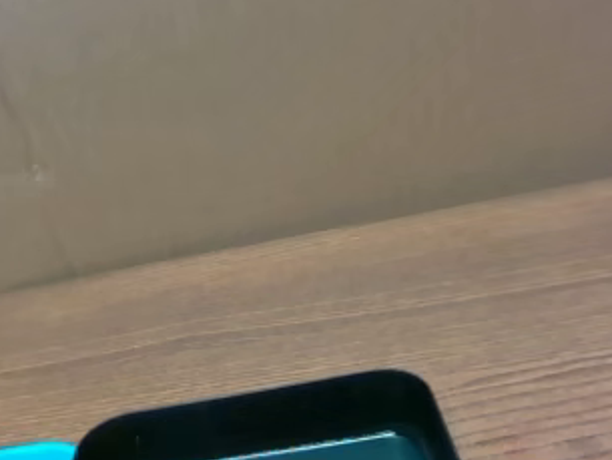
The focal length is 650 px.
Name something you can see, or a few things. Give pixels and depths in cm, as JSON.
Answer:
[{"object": "cardboard wall", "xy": [191, 89], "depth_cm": 56.7}]

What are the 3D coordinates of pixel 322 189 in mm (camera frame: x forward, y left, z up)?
(619, -13, 37)

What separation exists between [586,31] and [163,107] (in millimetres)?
362

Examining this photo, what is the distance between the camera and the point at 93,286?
1.998 feet

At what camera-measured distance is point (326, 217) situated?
0.632 m

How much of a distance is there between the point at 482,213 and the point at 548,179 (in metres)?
0.078

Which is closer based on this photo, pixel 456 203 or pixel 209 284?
pixel 209 284

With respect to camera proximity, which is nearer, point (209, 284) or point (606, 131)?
point (209, 284)

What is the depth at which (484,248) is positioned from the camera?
54.8 centimetres

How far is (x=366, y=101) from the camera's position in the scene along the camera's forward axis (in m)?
0.588

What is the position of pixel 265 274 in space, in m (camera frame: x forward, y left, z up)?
(0.571, 0.036, -0.039)

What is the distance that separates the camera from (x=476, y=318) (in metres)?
0.457

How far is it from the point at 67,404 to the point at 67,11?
319 millimetres

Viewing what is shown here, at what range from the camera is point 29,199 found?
595 millimetres

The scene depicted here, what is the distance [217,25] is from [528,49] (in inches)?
10.35

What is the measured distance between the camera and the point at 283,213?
626 mm

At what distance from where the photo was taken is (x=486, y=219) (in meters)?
0.600

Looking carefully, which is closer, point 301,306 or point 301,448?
point 301,448
